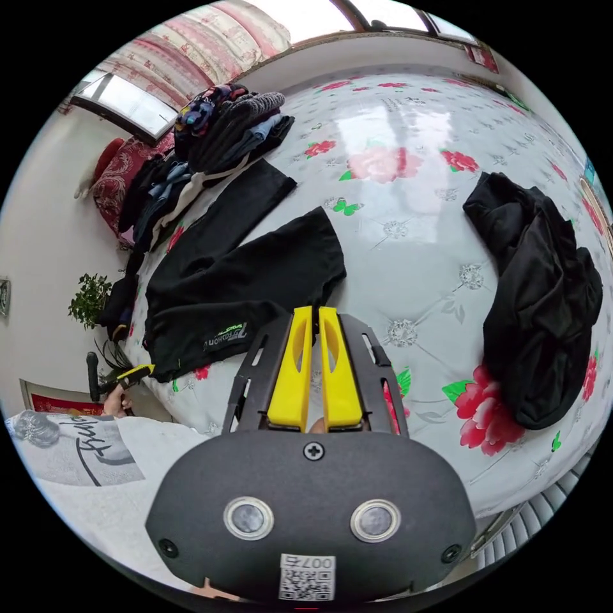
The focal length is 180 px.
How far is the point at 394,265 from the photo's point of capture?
0.254 meters

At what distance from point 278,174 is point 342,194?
23.4 centimetres

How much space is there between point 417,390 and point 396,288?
14.8cm

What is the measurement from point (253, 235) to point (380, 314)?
347mm

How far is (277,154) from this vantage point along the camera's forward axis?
19.53 inches

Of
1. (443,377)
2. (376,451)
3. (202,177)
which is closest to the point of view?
(376,451)

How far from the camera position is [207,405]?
1.187 ft

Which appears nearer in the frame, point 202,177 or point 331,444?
point 331,444

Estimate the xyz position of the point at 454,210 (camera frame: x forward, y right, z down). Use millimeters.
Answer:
(222, 264, -179)

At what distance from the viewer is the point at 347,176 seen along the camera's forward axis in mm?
336

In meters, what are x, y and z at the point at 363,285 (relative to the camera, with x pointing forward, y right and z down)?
(0.270, 0.090, -0.041)

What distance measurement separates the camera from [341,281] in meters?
0.274

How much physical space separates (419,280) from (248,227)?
0.404 metres

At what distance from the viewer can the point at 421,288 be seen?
0.230 meters

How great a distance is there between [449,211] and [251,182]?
546mm

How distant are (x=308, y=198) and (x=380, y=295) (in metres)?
0.278

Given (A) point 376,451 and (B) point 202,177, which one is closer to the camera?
(A) point 376,451

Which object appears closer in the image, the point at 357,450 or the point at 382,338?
the point at 357,450

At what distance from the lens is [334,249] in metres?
0.248

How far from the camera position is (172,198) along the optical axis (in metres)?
0.674

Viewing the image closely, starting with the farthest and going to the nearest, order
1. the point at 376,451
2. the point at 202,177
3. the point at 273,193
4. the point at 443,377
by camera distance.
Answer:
the point at 202,177 > the point at 273,193 > the point at 443,377 > the point at 376,451

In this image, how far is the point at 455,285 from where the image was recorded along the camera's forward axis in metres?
0.207

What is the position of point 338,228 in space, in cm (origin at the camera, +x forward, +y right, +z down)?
(31.2, 6.2, -15.5)
